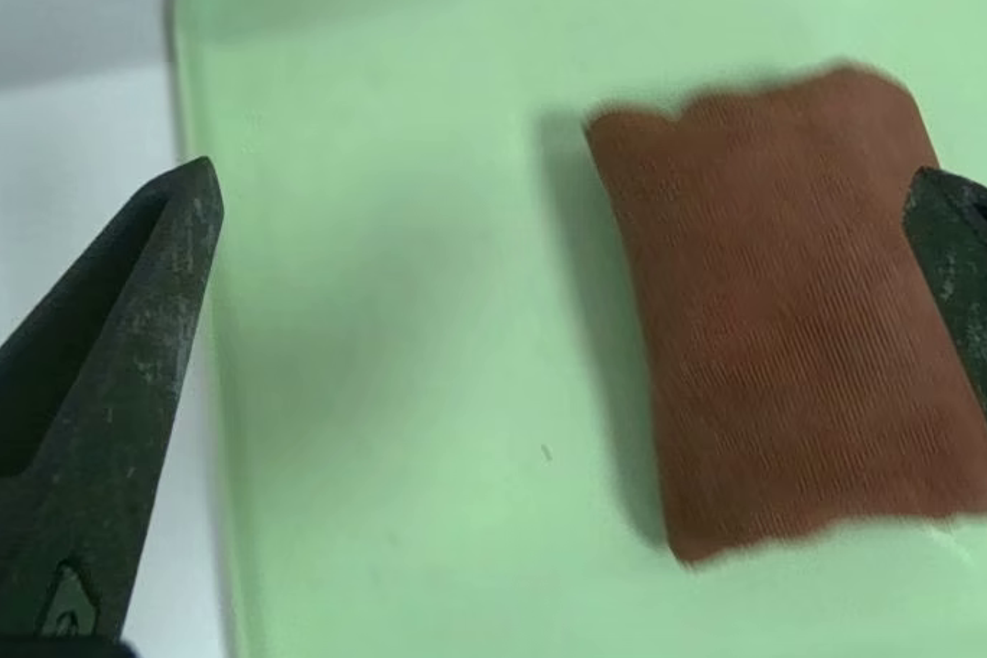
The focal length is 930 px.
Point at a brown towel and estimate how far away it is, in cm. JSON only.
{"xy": [818, 416], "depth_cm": 21.4}
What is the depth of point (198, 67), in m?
0.29
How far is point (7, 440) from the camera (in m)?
0.08
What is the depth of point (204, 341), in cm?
26.9
